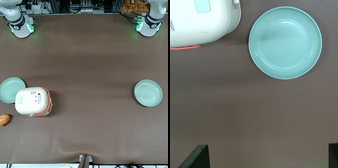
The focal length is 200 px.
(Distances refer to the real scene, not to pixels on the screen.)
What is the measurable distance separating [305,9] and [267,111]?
323 millimetres

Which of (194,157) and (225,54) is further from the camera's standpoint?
(225,54)

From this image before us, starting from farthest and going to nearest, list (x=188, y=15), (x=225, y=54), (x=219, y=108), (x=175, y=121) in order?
(x=175, y=121), (x=219, y=108), (x=225, y=54), (x=188, y=15)

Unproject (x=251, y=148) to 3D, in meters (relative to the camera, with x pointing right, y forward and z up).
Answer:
(-0.006, 0.694, -0.215)

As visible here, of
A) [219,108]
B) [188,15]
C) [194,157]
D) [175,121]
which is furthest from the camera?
[175,121]

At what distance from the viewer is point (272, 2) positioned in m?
0.52

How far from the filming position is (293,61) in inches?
22.28

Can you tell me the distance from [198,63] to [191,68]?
0.098 ft

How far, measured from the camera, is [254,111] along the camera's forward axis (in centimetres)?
64.3

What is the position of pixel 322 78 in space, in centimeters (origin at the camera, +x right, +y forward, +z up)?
(20.0, 57.2, 1.4)

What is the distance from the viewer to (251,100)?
631mm

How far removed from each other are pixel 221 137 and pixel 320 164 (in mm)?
343

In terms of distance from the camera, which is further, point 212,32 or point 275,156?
point 275,156

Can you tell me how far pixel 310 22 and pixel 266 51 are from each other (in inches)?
5.68

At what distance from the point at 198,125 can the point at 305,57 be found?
0.41 m

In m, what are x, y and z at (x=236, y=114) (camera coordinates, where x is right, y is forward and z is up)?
(-0.051, 0.656, -0.094)

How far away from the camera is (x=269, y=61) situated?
22.70 inches

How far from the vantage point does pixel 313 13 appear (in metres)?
0.51

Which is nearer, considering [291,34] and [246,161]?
[291,34]

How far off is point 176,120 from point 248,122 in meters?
0.23

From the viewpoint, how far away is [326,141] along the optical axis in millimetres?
641

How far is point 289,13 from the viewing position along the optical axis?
514mm

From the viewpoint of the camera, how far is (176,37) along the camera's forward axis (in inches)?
16.12
